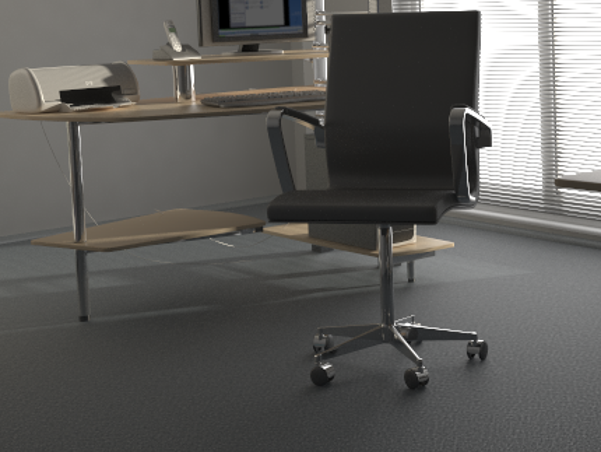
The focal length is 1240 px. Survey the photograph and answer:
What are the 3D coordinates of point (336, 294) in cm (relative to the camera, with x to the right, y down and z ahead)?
(14, 25, 468)

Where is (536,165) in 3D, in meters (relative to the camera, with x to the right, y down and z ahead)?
(1.10, -0.28, 5.75)

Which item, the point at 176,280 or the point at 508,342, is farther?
the point at 176,280

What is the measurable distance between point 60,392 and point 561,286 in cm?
191

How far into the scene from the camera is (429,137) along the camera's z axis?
12.4 ft

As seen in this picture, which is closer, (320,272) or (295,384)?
(295,384)

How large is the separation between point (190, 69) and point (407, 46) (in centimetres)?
113

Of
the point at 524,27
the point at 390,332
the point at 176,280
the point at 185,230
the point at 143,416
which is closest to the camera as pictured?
the point at 143,416

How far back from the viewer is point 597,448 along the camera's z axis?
2972mm

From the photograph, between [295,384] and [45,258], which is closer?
[295,384]

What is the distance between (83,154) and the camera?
20.7 feet

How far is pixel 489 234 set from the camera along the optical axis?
224 inches

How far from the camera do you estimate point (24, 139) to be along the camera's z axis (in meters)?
6.12

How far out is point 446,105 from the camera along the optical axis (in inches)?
148

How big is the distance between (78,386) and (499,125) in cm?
271

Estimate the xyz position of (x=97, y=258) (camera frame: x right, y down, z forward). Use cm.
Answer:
(-89, 14, 562)

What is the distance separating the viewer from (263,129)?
22.6 ft

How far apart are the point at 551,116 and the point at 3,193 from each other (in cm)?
263

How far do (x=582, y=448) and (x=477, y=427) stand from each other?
0.30 meters

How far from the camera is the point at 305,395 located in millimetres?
3520

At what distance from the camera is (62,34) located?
616 centimetres

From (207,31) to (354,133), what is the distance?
1.17 meters

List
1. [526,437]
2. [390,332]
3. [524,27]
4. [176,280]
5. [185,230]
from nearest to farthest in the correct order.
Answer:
[526,437], [390,332], [185,230], [176,280], [524,27]
